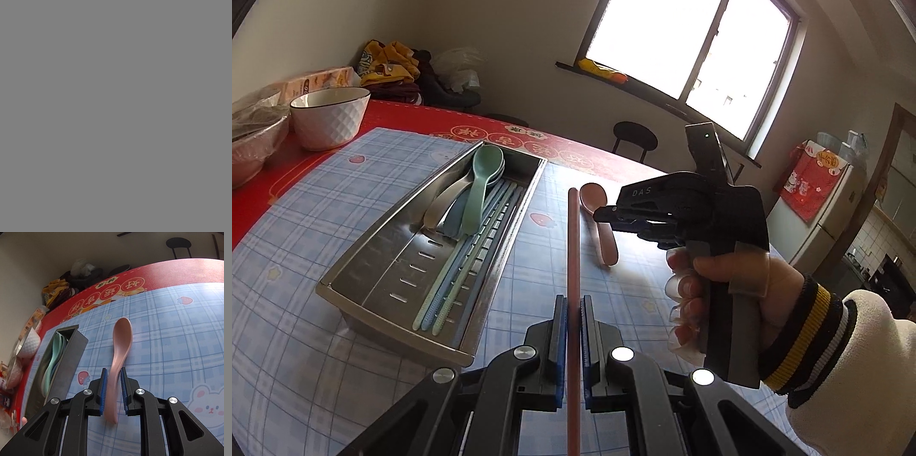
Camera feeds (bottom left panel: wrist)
Q1. Tell me if the spoon at 120,349 is farther away than the tray at 68,359.
A1. No.

Q2. In this picture, how far from the camera is the spot at 151,380? Answer in mm.
A2. Roughly 114 mm.

Q3. Judging by depth only, is the spot at 118,357 nearer to the viewer than the spot at 125,396?
A3. No.

Q4. Depth to the spot at 191,317, please. Answer in mm.
A4. Roughly 124 mm.

